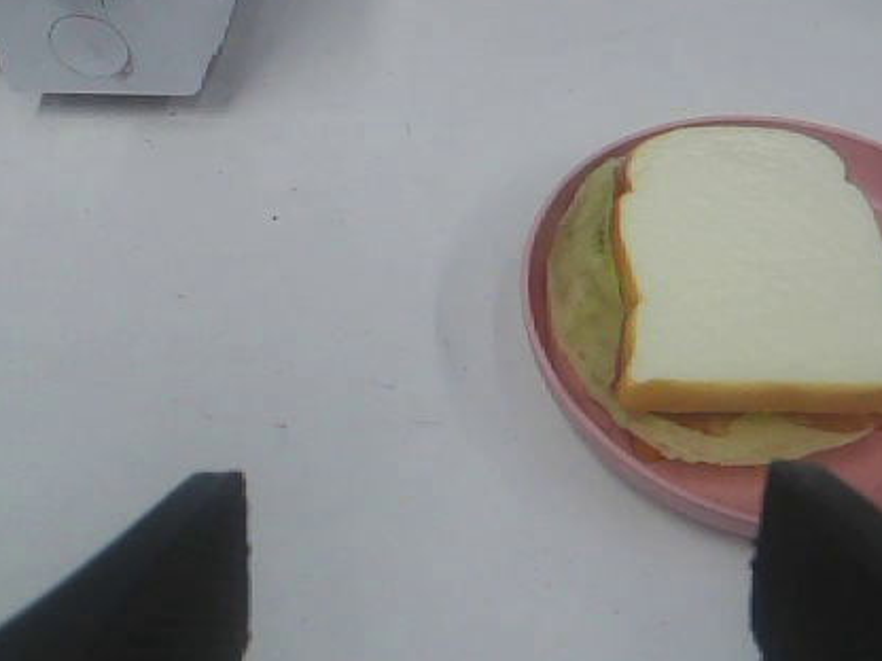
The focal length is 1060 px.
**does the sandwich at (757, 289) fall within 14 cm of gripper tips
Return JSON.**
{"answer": false}

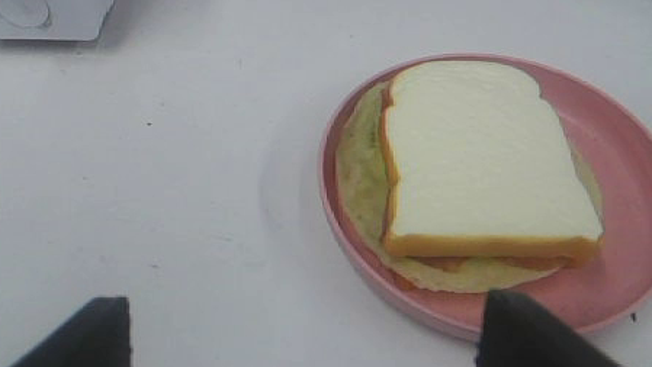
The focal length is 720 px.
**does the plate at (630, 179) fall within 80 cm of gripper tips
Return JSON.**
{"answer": true}

